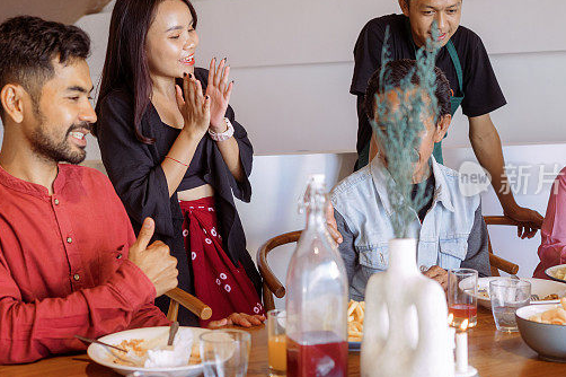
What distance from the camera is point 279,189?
3.39 meters

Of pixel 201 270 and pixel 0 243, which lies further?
pixel 201 270

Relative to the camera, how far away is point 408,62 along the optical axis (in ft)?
7.64

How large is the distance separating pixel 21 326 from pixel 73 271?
342 mm

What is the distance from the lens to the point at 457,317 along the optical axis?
1.64 metres

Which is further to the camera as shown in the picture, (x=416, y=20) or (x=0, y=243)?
(x=416, y=20)

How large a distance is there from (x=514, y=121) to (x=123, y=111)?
261 cm

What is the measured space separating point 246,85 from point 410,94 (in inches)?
171

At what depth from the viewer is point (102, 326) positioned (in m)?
1.67

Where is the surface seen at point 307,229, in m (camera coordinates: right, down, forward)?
(0.04, 0.07, 1.29)

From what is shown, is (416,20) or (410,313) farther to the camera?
(416,20)

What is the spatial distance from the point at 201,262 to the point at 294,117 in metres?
2.84

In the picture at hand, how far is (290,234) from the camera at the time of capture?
2.91 m

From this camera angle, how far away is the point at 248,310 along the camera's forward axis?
271 cm

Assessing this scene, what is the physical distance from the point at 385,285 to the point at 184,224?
1572mm

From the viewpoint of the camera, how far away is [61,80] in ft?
6.29

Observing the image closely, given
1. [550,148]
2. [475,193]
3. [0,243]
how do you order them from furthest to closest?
1. [550,148]
2. [475,193]
3. [0,243]

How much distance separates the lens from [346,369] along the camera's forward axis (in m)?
1.30

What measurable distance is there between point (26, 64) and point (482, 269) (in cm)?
139

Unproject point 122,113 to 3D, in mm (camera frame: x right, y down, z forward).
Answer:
(-521, -243, 2621)

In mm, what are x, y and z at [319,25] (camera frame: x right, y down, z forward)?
(230, -1025, 5115)

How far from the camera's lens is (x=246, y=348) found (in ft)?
4.30

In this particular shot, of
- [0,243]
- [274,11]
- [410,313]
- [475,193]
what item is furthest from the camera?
[274,11]
